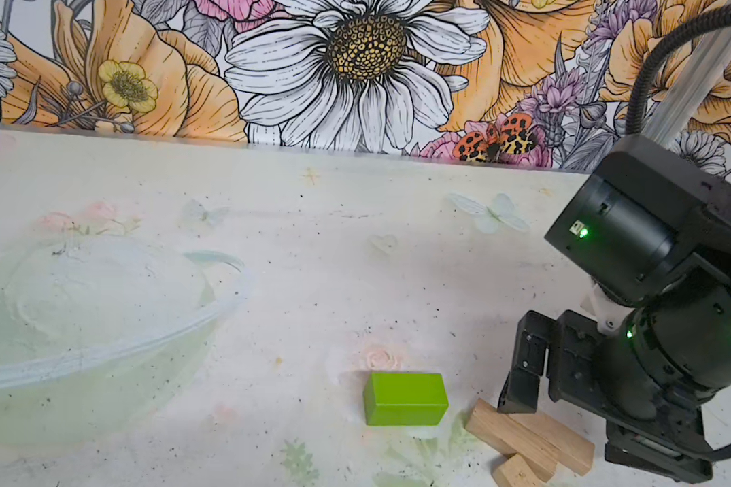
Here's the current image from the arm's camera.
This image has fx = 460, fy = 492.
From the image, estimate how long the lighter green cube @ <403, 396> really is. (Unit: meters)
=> Estimated 0.066m.
